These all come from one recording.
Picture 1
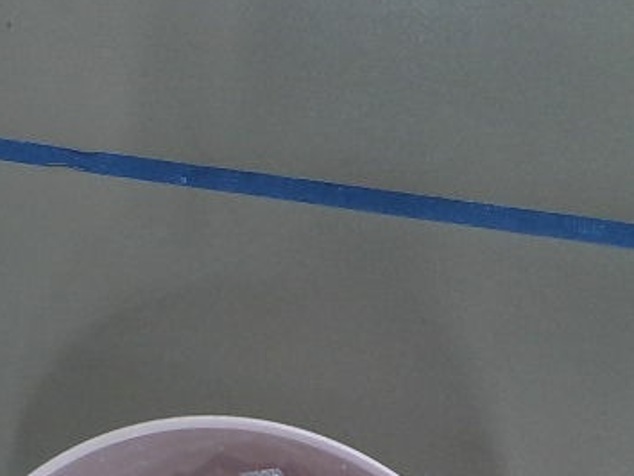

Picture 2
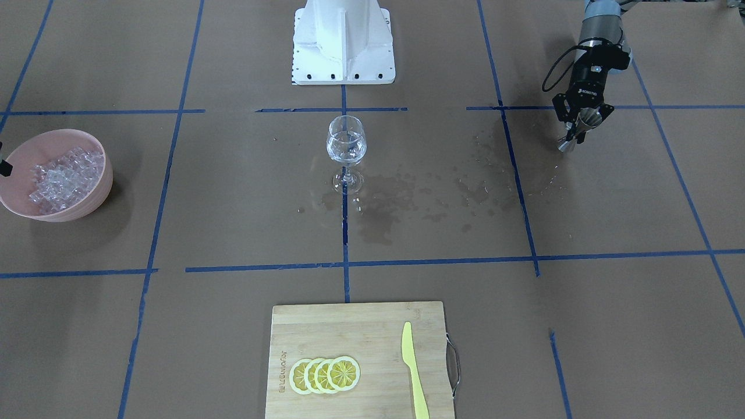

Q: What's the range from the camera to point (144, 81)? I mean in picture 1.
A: 360 mm.
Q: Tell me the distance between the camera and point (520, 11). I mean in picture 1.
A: 354 mm.
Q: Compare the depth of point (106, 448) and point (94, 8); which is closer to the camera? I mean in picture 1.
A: Point (106, 448).
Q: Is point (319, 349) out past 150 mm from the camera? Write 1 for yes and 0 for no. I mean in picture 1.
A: 1
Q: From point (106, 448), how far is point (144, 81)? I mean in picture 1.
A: 171 mm.
